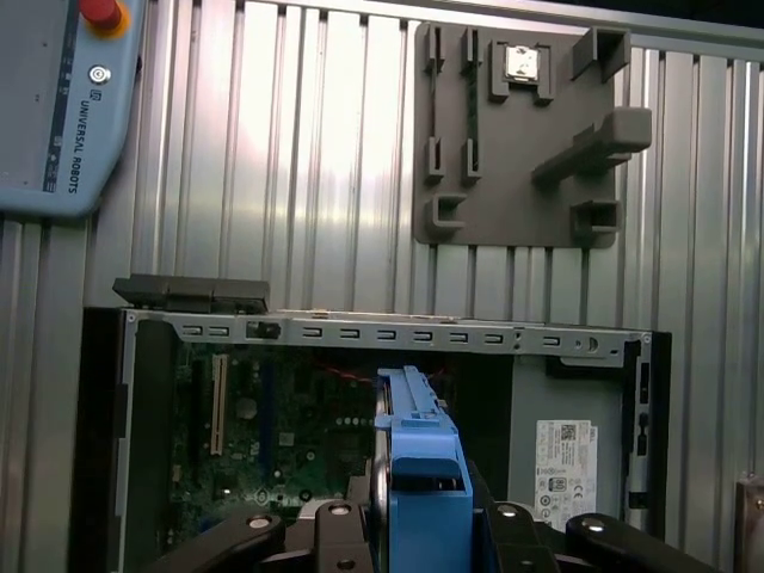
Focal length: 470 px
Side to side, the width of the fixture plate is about twenty-one centimetres.
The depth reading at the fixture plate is forty-seven centimetres.
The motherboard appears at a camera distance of forty-three centimetres.
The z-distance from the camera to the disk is twelve centimetres.
